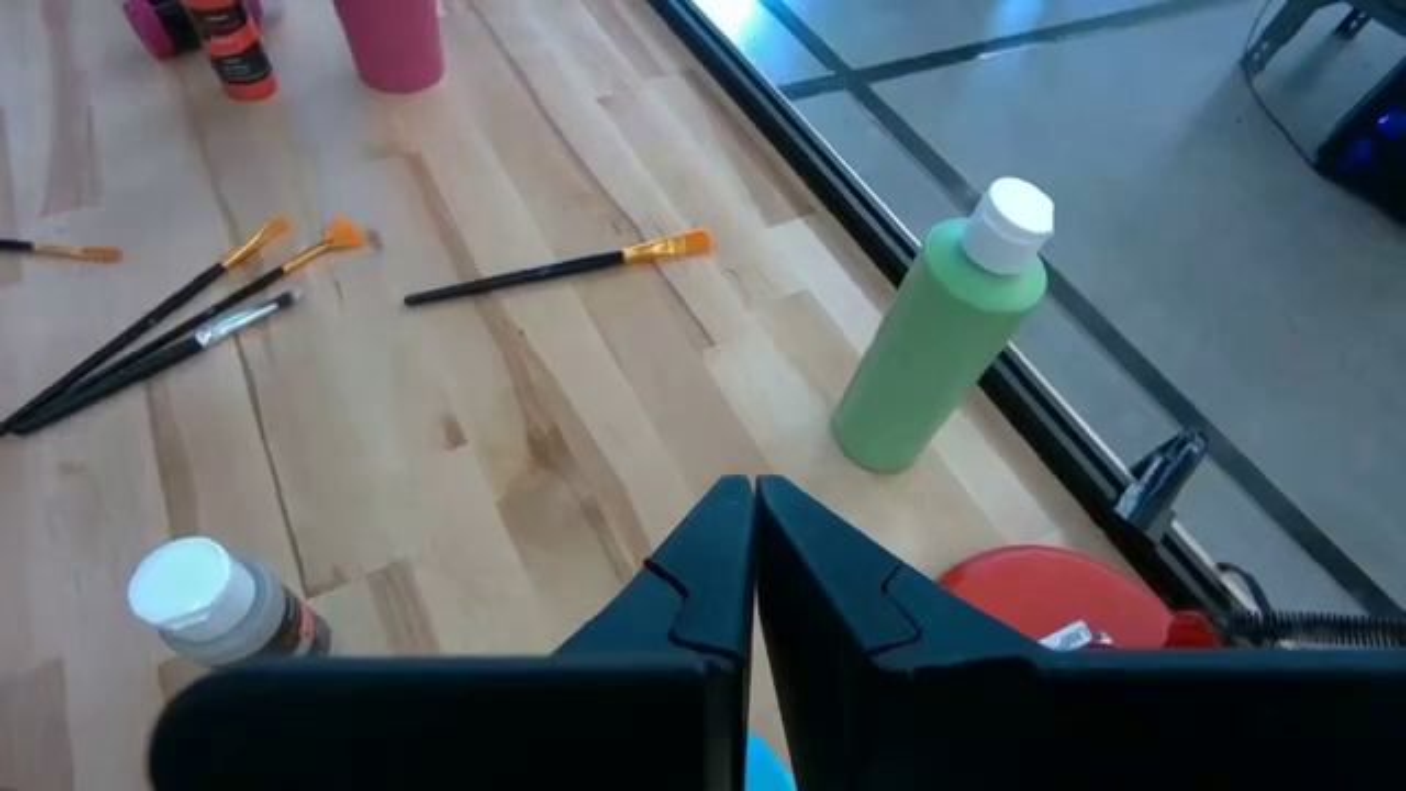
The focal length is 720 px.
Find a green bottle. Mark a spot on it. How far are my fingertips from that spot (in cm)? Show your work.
Where the fingertips would meet: pixel (769, 512), depth ≈ 10.9 cm
Green bottle: pixel (974, 282), depth ≈ 26.7 cm
Forward = object depth - fingertip depth = 26.7 - 10.9 = 15.8 cm
Right of the fingertips ≈ 9.2 cm
Down from the fingertips ≈ -5.9 cm
Straight-line distance = sqrt(forward^2 + right^2 + down^2) = sqrt(15.8^2 + 9.2^2 + (-5.9)^2) = 19.2 cm
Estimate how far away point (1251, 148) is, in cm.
211.5
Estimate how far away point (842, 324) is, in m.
0.429
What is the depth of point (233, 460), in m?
0.337
